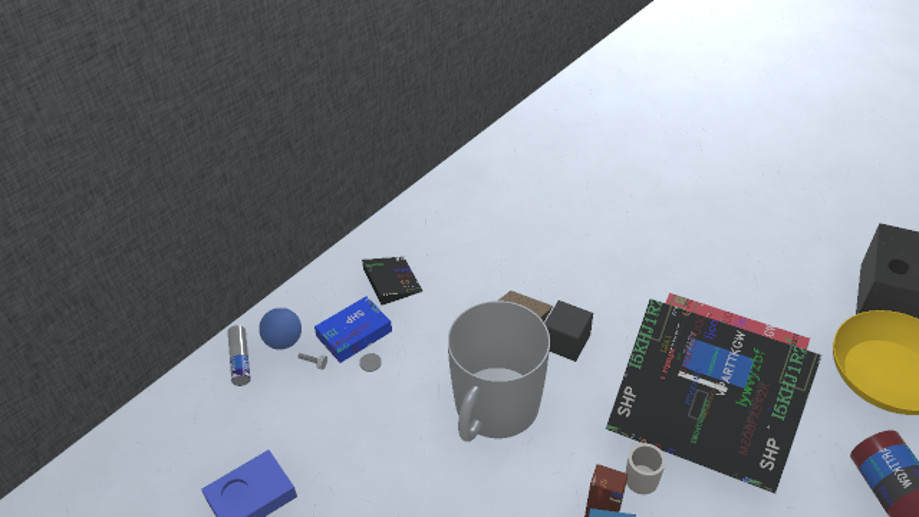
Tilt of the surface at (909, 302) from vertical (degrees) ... 0
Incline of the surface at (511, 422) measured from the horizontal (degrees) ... 86
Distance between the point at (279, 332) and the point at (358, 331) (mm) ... 79
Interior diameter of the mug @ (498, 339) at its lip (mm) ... 89
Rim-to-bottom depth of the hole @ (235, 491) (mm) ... 5
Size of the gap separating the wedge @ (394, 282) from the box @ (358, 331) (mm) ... 12
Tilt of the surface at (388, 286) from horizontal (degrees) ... 19
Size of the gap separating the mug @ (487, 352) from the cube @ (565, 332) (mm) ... 36
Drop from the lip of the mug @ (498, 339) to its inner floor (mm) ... 96
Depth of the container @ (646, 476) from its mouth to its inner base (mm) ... 32
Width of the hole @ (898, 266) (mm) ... 21
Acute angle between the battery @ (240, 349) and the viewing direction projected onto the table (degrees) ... 12
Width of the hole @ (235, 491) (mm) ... 24
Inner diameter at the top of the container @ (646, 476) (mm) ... 26
